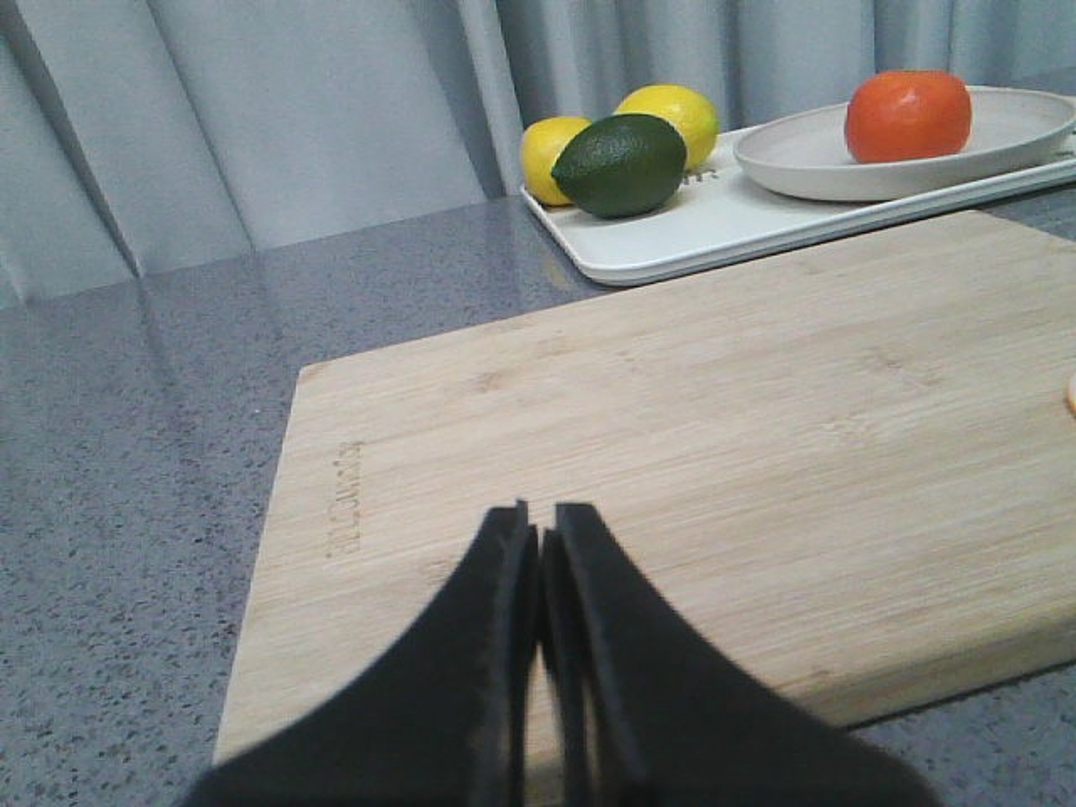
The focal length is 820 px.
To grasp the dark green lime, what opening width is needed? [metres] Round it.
around 0.07 m
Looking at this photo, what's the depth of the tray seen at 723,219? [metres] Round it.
around 0.50 m
